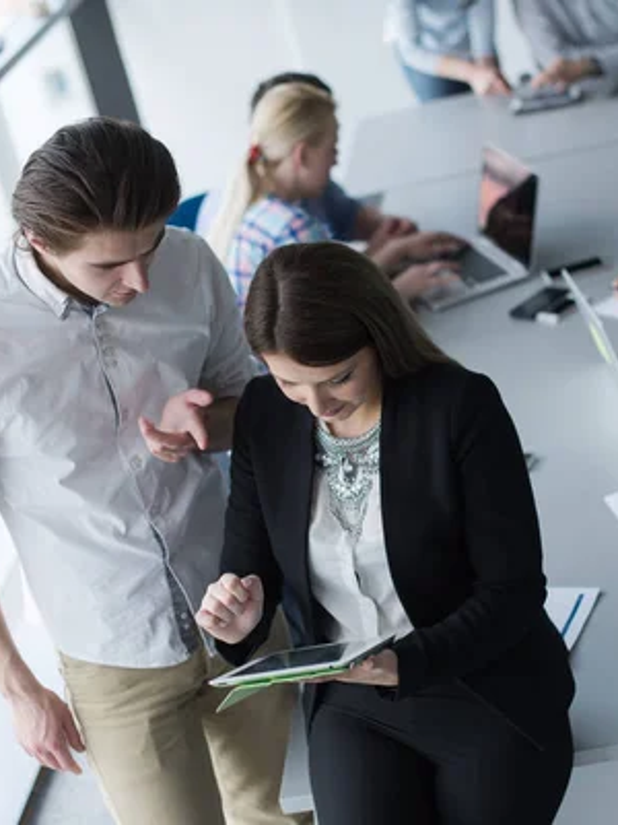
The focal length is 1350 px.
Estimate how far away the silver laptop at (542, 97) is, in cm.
471.9
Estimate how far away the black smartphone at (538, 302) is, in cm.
341.4
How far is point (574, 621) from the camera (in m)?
2.305
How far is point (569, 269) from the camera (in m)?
3.559
